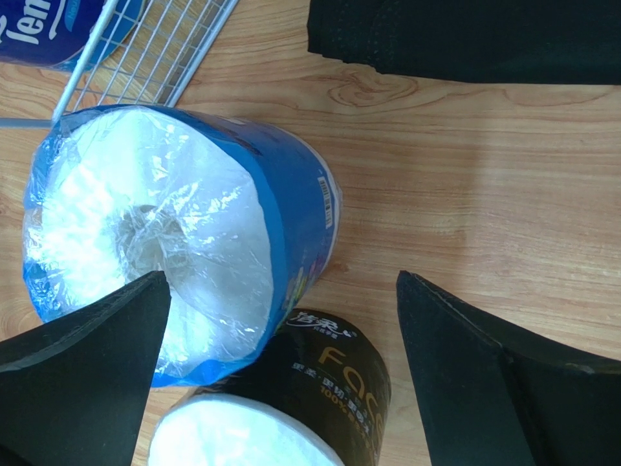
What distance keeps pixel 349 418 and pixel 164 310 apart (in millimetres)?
98

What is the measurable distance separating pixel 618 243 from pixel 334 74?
6.38 inches

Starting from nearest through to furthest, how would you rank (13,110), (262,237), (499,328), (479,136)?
(499,328) < (262,237) < (479,136) < (13,110)

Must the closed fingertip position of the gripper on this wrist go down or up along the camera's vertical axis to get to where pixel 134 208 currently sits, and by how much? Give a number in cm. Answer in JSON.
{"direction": "up", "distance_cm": 2.6}

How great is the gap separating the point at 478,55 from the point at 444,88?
2.4 centimetres

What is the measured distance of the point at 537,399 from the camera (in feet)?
0.219

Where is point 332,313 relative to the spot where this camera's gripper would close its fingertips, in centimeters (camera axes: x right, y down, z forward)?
(2.4, 3.2, 10.5)

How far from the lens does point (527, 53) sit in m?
0.188

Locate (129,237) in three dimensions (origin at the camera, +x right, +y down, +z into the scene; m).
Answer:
(-0.068, 0.002, 0.152)

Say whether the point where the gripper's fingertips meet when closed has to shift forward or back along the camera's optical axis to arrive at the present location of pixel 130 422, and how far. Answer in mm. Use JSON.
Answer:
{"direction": "back", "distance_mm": 39}

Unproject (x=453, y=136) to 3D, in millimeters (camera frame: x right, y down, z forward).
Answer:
(72, -49, 216)

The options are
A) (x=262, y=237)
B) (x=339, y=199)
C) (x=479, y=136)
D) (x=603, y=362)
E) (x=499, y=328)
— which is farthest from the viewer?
(x=339, y=199)

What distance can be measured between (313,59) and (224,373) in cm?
16.6

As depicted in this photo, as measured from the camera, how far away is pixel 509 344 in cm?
8.2

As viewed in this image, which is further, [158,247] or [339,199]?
[339,199]

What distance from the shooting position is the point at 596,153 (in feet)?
0.660

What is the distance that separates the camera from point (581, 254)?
212mm

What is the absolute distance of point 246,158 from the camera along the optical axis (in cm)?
13.6

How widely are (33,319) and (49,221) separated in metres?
0.225

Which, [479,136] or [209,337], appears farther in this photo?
[479,136]

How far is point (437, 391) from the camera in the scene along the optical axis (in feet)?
0.356

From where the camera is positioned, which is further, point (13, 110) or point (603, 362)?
point (13, 110)

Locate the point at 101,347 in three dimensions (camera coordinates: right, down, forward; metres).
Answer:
(-0.048, 0.026, 0.091)

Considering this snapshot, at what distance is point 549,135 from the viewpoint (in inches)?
8.06

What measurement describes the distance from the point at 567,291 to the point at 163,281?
7.69 inches

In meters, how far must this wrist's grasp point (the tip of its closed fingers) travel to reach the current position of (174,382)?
0.060

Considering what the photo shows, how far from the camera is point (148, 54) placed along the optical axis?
231 mm
